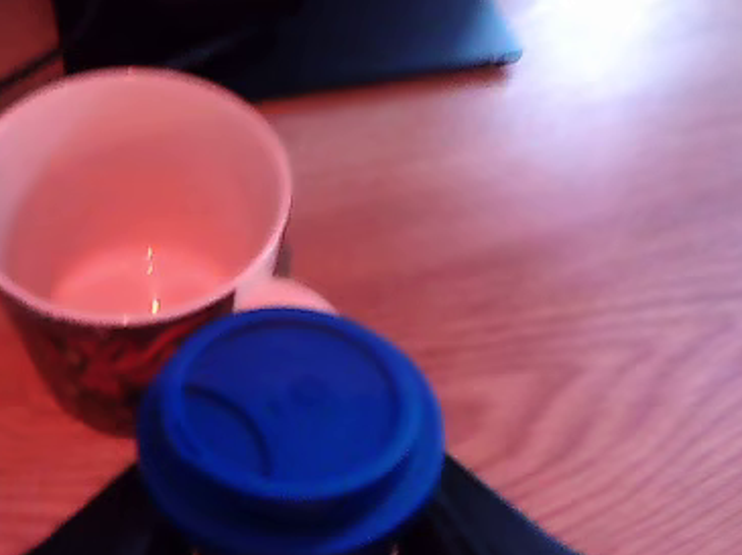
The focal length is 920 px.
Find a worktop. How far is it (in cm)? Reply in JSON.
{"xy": [653, 267], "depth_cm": 31.6}
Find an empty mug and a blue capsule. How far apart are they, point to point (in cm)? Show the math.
Empty mug: pixel (129, 247), depth ≈ 29.8 cm
Blue capsule: pixel (291, 458), depth ≈ 8.9 cm
Gap in the image plane ≈ 4.6 cm
Depth gap = 29.8 − 8.9 = 20.9 cm
Total distance = √(gap in the image plane² + depth gap²) = √(4.6² + 20.9²) = 21.4 cm
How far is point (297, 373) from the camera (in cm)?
9.7
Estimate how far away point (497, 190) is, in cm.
33.4
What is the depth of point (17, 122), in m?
0.244
